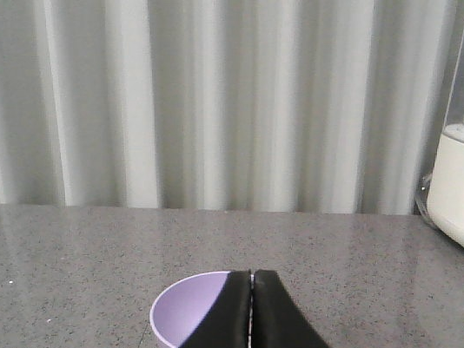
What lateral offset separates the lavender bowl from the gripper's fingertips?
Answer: left by 6.7 cm
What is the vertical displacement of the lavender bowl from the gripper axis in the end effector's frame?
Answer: down by 20.4 cm
